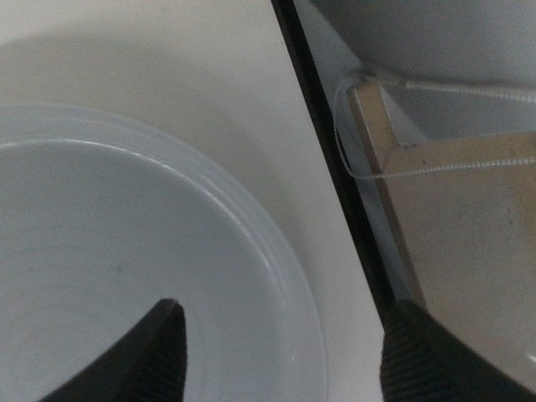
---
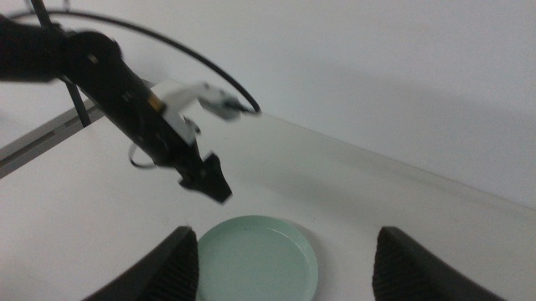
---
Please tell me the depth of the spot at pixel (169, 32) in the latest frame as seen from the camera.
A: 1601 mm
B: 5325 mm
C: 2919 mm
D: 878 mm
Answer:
D
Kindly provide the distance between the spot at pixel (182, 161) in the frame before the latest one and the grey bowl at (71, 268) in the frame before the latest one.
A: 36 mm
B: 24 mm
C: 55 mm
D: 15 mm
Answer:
C
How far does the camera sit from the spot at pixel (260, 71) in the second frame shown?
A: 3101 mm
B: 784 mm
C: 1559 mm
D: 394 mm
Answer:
B
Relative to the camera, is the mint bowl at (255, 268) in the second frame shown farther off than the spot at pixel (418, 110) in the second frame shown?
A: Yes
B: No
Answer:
B
